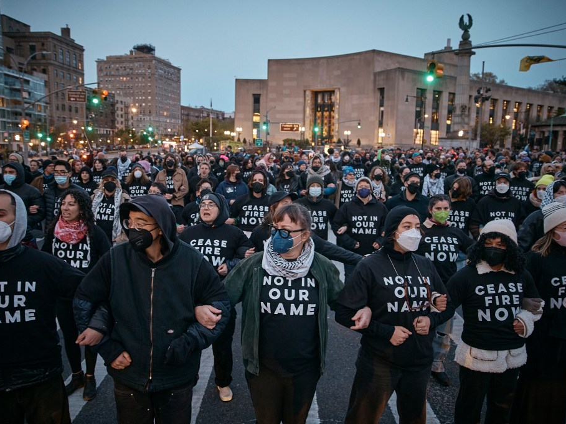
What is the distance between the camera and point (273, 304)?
2949 millimetres

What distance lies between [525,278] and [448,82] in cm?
7764

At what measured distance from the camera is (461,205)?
20.8ft

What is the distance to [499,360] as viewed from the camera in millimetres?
3121

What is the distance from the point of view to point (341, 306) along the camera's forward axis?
3.06 metres

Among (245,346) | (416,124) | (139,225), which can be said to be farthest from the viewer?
(416,124)

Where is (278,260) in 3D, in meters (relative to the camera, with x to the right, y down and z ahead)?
(-0.04, 0.37, 2.98)

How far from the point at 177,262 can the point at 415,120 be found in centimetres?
7372

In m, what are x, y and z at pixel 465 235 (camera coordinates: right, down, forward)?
(2.17, 0.29, 4.70)

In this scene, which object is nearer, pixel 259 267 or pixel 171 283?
pixel 171 283

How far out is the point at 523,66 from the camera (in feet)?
44.4

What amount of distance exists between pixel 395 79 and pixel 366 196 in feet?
222

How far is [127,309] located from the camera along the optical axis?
2.52 metres

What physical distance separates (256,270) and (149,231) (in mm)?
905

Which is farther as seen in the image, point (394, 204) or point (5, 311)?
point (394, 204)

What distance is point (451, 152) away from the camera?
77.8ft

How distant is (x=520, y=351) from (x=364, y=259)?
1457 millimetres

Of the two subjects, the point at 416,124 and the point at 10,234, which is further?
the point at 416,124

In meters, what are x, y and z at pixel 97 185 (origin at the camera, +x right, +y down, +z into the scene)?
(-4.40, -0.63, 9.35)

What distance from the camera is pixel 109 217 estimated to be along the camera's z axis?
6521 mm

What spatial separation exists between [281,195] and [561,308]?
2959 mm

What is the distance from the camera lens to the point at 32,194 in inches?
282

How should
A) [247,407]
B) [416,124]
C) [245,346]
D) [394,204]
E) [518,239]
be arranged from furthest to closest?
[416,124]
[394,204]
[518,239]
[247,407]
[245,346]
